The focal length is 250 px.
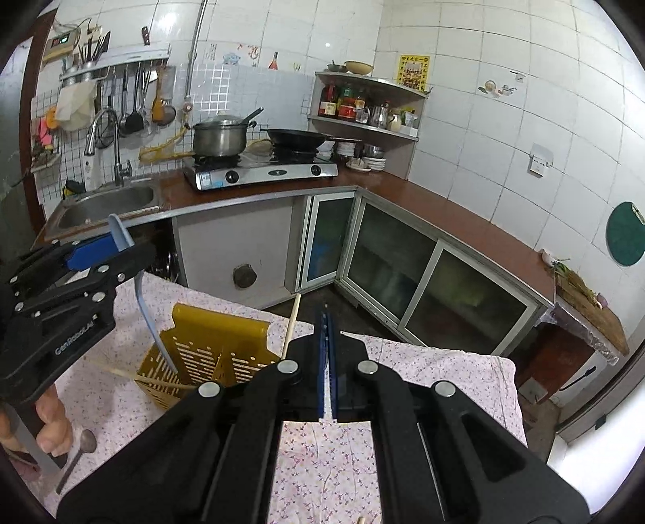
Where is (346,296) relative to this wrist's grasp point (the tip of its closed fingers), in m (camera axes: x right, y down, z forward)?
(0.153, 0.214, 1.432)

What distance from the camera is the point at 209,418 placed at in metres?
0.054

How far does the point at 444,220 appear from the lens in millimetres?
1071

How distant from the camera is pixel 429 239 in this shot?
1.028 metres

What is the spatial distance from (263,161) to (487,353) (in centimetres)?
134.3

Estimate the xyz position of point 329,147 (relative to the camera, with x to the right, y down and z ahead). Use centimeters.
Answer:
(4.8, -73.4, 156.3)

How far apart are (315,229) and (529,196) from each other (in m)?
1.236

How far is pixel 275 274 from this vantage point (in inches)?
52.97

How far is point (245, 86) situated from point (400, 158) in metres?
1.133

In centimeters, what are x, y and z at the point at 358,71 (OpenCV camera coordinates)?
(22.1, -113.1, 120.4)

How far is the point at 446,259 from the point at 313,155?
81.7 centimetres

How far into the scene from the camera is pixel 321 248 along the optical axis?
1.378m

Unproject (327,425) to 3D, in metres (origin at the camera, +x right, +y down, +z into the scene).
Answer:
(0.008, 0.234, 0.288)

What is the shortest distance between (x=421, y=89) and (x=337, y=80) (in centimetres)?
57.3

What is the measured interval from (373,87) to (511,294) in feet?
4.810

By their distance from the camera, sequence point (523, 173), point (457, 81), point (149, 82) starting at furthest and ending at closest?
point (457, 81) → point (523, 173) → point (149, 82)

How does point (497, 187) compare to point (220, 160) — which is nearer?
point (220, 160)

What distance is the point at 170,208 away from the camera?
29.09 inches

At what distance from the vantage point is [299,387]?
0.074 metres

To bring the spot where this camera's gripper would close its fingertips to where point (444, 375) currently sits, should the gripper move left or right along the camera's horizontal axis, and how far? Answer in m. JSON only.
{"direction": "right", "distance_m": 0.220}

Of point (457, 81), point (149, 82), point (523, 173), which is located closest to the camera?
point (149, 82)

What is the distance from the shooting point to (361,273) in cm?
147.7

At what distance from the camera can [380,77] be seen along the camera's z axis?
1503 mm

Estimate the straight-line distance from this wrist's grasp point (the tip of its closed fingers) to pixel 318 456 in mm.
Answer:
252

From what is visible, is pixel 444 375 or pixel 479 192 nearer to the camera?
pixel 444 375

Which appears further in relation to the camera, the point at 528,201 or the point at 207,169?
the point at 528,201

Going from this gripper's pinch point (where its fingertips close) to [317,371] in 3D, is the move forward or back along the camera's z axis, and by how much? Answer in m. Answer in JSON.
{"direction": "back", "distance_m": 0.049}
